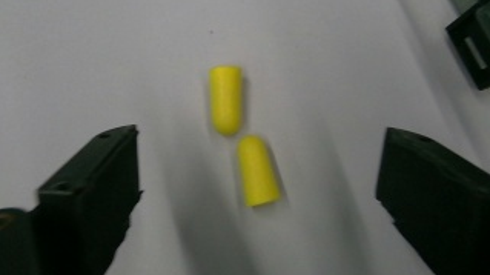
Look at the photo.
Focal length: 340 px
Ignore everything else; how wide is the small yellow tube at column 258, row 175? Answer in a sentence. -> The breadth of the small yellow tube at column 258, row 175 is about 1.1 centimeters.
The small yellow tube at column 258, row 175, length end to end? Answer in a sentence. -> The physical length of the small yellow tube at column 258, row 175 comes to roughly 2.4 centimeters.
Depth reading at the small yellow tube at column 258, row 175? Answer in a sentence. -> From where the picture was taken, the small yellow tube at column 258, row 175 is about 11.2 centimeters away.
